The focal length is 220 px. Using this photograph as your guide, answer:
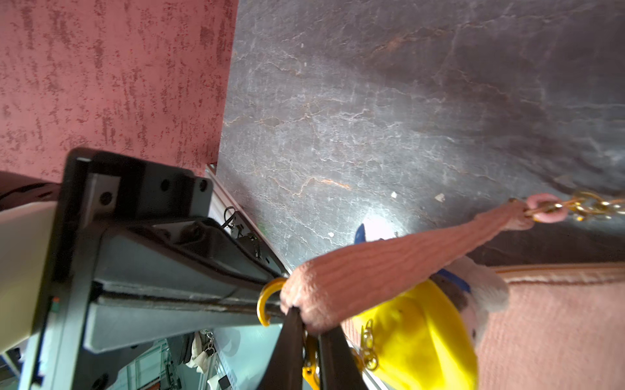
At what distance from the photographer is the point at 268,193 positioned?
44.4cm

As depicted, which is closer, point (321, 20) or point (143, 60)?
point (321, 20)

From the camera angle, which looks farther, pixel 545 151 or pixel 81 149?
pixel 545 151

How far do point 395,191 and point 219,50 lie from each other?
536 millimetres

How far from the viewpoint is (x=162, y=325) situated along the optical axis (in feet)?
0.292

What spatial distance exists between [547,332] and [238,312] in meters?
0.215

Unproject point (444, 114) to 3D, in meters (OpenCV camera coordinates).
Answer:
(0.136, -0.071, 0.219)

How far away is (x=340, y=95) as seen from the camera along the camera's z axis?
302 millimetres

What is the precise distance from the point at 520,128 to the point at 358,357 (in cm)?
21.1

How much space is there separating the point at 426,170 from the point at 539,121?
8.9 cm

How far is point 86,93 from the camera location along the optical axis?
424mm

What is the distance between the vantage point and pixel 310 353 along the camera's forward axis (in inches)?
2.99

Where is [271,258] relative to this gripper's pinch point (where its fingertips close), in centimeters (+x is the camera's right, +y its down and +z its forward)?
(-7.4, 7.5, 34.1)

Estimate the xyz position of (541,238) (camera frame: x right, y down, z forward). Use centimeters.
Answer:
(19.1, 3.6, 17.9)

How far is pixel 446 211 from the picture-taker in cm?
22.5

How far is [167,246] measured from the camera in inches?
3.66

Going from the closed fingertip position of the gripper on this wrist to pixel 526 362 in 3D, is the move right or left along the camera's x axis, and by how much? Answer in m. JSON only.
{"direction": "right", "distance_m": 0.165}

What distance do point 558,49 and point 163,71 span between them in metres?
0.623

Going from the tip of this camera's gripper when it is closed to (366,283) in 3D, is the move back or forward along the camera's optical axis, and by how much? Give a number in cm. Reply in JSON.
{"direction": "back", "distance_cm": 2.0}

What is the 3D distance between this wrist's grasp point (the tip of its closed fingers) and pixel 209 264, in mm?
48

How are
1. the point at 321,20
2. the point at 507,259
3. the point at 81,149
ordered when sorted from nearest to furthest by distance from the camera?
the point at 81,149 < the point at 507,259 < the point at 321,20

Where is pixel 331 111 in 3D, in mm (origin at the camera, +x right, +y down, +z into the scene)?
(33, -107, 316)

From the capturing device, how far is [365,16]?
268 millimetres

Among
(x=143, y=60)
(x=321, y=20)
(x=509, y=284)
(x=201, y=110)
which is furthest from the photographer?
(x=201, y=110)

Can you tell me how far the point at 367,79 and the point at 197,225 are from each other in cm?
24.9

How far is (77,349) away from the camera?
8.6 cm

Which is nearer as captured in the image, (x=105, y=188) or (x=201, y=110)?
(x=105, y=188)
